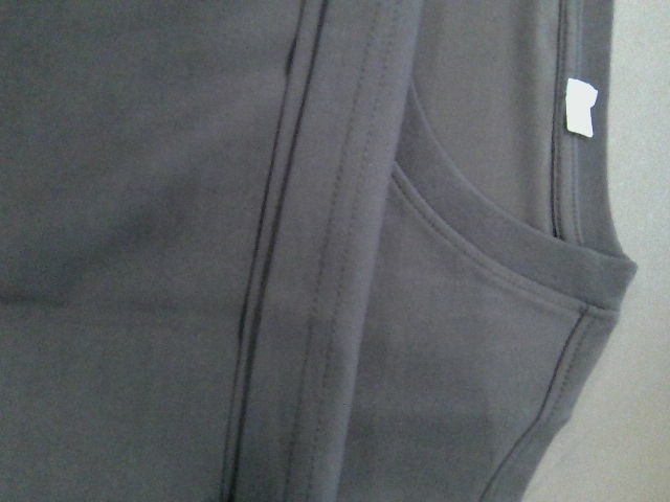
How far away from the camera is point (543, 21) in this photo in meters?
0.173

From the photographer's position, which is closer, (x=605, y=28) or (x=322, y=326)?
(x=322, y=326)

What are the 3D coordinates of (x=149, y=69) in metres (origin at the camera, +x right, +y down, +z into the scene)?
(-0.053, -0.051, 0.136)

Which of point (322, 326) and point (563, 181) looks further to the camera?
point (563, 181)

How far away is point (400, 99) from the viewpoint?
0.504 feet

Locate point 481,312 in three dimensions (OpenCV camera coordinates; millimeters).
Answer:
(48, 21, 159)

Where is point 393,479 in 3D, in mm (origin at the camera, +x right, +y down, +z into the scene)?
(18, 73, 154)

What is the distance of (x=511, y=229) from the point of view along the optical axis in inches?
6.47

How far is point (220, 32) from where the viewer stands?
0.463 feet

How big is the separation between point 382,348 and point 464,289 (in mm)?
34

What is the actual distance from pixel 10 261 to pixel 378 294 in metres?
0.101

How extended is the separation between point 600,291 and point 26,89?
0.626 ft

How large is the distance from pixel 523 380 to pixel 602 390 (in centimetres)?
3.4

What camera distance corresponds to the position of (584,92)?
0.578 feet

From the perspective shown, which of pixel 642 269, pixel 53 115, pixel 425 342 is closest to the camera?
pixel 53 115

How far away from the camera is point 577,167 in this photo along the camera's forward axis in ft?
0.568

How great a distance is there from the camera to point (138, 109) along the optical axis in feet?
0.443

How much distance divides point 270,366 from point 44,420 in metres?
0.061

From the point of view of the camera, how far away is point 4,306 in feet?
0.417

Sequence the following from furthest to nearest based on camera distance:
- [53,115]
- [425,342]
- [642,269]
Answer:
[642,269] → [425,342] → [53,115]

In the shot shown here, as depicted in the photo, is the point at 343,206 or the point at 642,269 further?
the point at 642,269

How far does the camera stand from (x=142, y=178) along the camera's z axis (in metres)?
0.134

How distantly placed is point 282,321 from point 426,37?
4.11 inches
